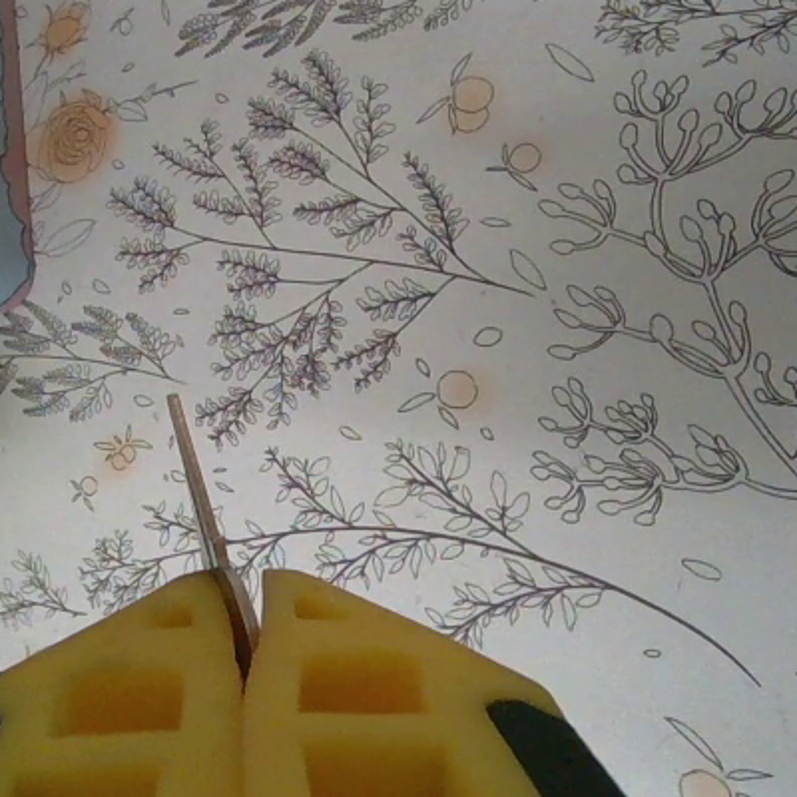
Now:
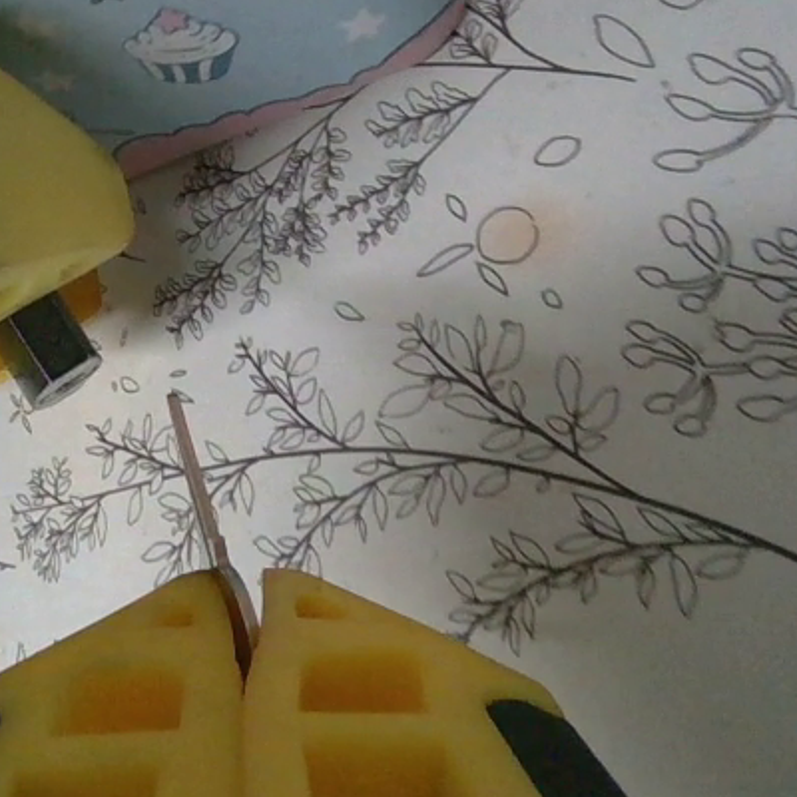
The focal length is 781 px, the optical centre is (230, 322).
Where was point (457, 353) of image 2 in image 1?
[426, 466]
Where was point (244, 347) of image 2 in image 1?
[271, 454]
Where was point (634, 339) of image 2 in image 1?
[538, 462]
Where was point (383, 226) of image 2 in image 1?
[372, 375]
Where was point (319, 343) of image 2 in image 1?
[329, 454]
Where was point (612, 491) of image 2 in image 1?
[527, 556]
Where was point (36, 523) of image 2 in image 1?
[103, 580]
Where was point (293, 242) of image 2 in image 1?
[306, 380]
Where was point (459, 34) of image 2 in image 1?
[420, 247]
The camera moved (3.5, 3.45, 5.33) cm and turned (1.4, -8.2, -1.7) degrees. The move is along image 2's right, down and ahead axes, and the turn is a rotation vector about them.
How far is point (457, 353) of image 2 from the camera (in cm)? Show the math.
In image 1: (426, 466)
Lens distortion: small
Without the rotation = (426, 466) rotated by (-1.4, 8.2, 1.7) degrees = (546, 501)
Disparity in y = 501 − 353 = 148 px
Pixels from centre = 501 − 322 = 179 px
Depth = (focal length × move down − pixels from centre × move ahead) / disparity = (781 × 3.45 − 179 × 5.33) / 148 = (2694.45 − 954.07) / 148 = 1740.38 / 148 = 11.8 cm
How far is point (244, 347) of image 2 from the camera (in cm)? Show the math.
In image 1: (271, 454)
Lens distortion: small
Without the rotation = (271, 454) rotated by (-1.4, 8.2, 1.7) degrees = (381, 479)
Disparity in x = 381 − 244 = 137 px
Pixels from centre = 381 − 230 = 151 px
Depth = (focal length × move right − pixels from centre × move ahead) / disparity = (781 × 3.5 − 151 × 5.33) / 137 = (2733.5 − 804.83) / 137 = 1928.67 / 137 = 14.1 cm
